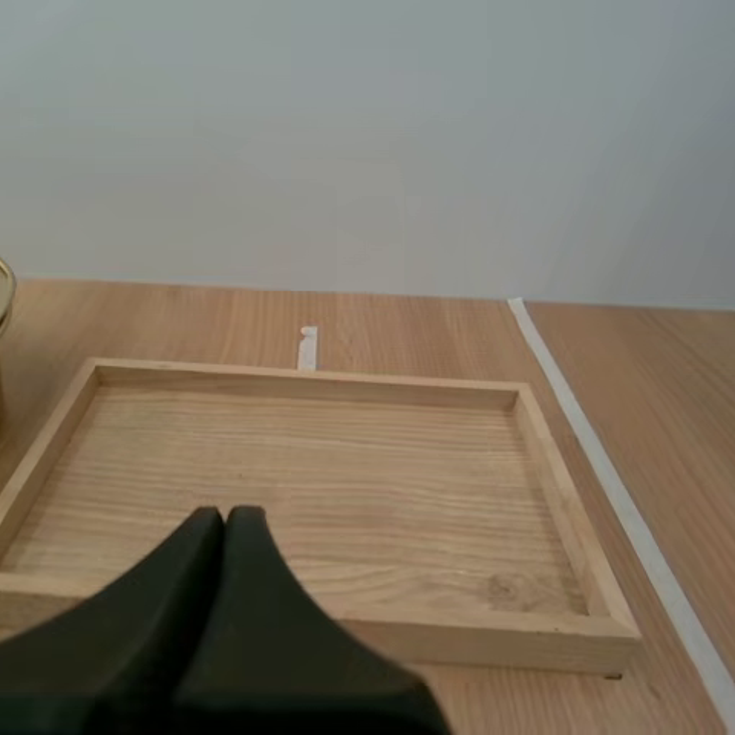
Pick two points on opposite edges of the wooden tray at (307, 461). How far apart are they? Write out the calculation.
Actual size ≈ 25.9 cm
Edges: (4, 487), (592, 531)
Size in pixels = √((592 - 4)² + (531 - 487)²) = 590 px
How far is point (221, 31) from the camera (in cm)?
37.9
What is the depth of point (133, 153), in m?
0.427
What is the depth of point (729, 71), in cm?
37.8
